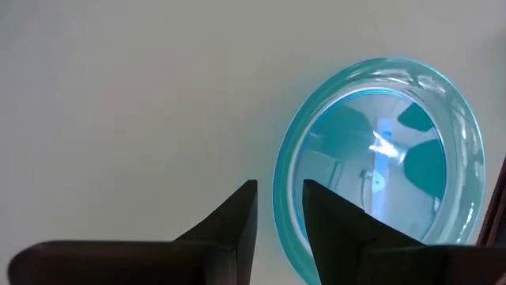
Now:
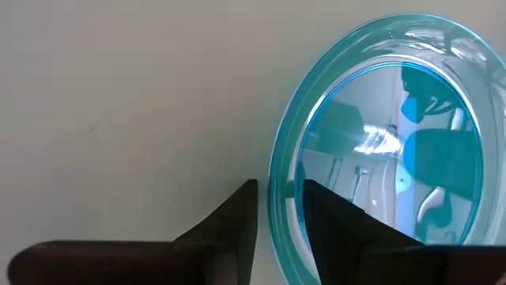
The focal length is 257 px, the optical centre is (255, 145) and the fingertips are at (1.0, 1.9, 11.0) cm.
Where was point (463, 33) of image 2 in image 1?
[427, 72]
